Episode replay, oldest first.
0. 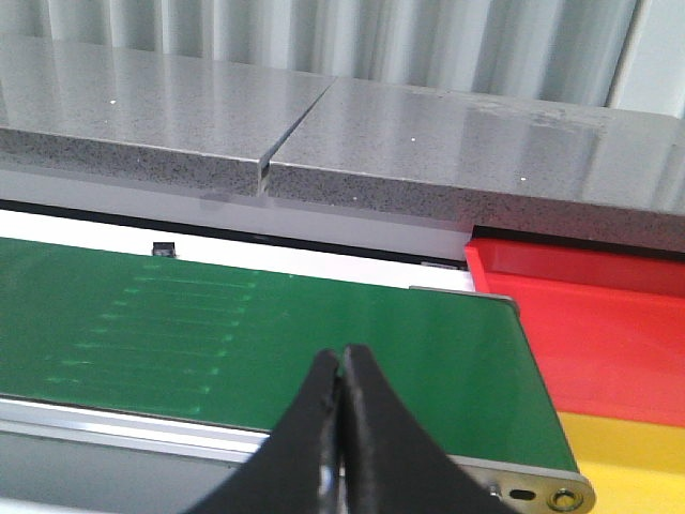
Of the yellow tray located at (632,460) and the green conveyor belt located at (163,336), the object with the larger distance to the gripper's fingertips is the yellow tray.
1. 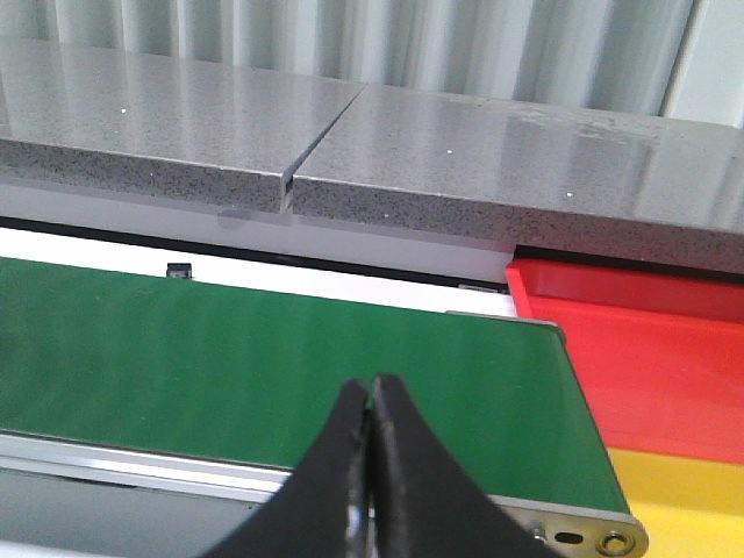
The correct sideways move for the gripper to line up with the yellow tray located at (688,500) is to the right.
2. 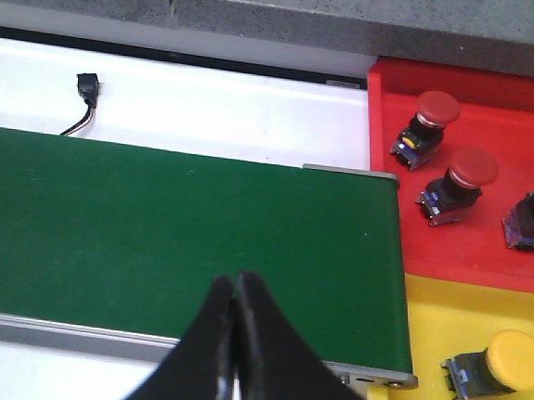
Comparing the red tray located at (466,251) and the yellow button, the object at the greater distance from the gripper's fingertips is the red tray.
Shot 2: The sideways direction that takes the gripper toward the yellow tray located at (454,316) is right.
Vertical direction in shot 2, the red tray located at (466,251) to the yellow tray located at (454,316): down.
